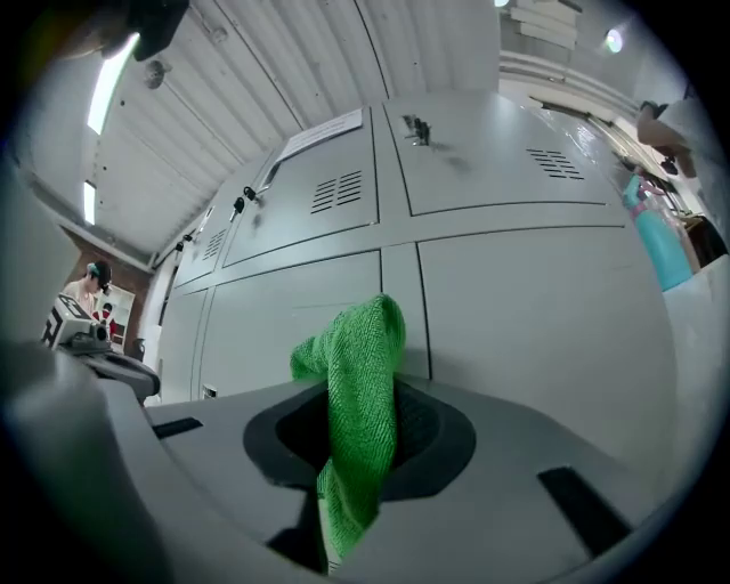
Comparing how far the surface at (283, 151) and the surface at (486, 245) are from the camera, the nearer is the surface at (486, 245).
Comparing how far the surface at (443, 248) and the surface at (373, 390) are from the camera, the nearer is the surface at (373, 390).
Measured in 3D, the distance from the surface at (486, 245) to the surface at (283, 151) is 50.0 centimetres.
